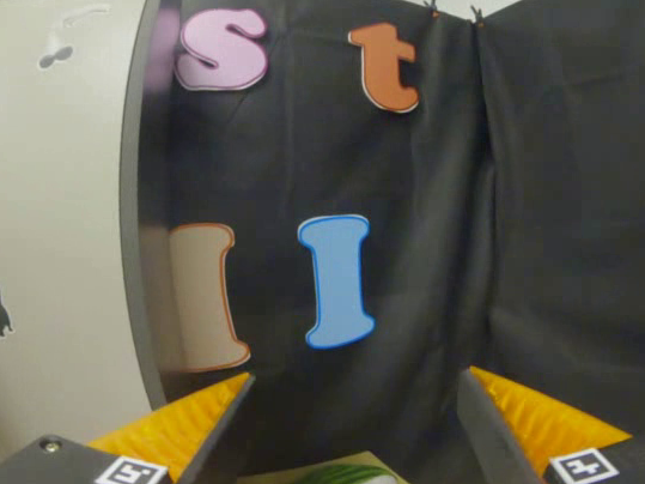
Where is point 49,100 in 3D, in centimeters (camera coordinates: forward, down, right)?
(26.5, -13.9, -25.4)

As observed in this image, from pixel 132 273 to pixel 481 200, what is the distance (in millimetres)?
814

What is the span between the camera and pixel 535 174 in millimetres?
781

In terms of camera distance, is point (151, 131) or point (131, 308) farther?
point (151, 131)

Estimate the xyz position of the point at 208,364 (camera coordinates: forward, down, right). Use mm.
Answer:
(693, 272, -223)

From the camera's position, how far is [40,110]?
26.2 cm

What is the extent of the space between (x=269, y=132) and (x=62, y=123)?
0.49 m

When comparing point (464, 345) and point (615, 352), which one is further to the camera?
point (464, 345)

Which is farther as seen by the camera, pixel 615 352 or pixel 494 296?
pixel 494 296

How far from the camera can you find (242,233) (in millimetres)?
722

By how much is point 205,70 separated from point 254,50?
0.12m

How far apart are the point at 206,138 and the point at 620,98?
2.799 ft

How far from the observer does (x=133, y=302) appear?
0.969ft

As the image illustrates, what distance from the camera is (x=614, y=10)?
0.52 metres

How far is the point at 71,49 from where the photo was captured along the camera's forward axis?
0.27m

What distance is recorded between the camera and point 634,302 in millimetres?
567

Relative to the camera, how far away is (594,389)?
0.62 m
